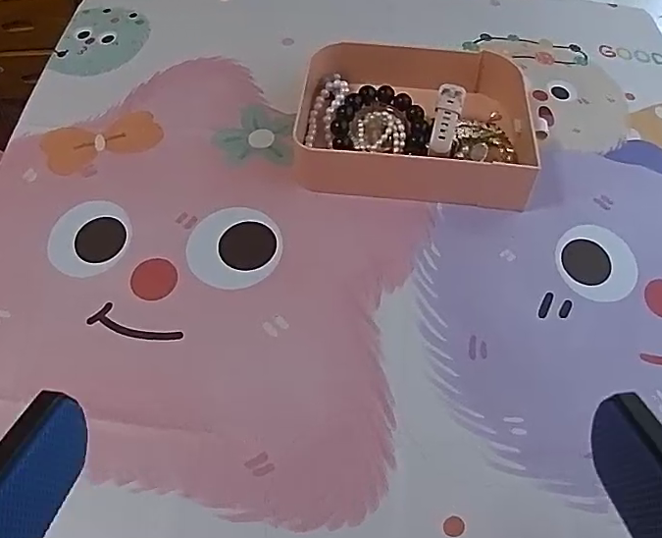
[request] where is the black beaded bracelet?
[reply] It's inside the peach box, next to the white watch-like band.
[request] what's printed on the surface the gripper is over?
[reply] It has fluffy cartoon characters with faces, including a big pink one and a purple one.
[request] Looking at this photo, what's the depth of the spot at <534, 245> in cm?
[reply] Roughly 43.4 cm
[request] Taking depth into account, what's the distance between the white watch at <446, 116> and the spot at <348, 101> in cm?
[reply] Roughly 9.3 cm
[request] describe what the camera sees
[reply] Two blue and black gripper fingers reach over a cartoon-print surface, with an open box of bracelets and other jewelry toward the back.
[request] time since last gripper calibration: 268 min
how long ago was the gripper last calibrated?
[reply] 268 min ago
